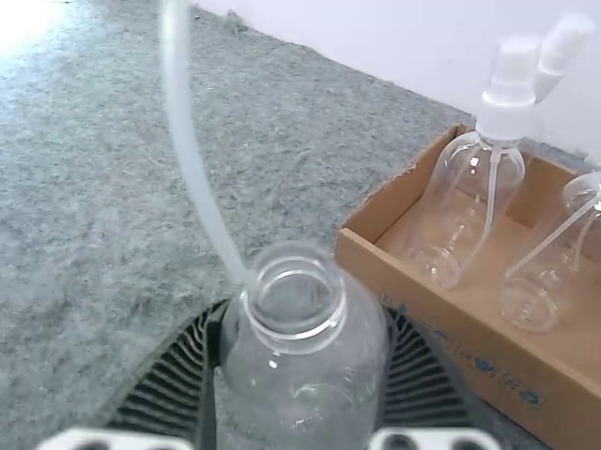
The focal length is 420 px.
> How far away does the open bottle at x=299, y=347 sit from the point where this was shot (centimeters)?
11.3
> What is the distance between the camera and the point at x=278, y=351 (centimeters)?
11.3
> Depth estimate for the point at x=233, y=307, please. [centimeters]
12.1
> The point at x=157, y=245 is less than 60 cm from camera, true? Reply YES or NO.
YES
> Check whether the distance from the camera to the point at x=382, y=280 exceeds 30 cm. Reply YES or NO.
NO
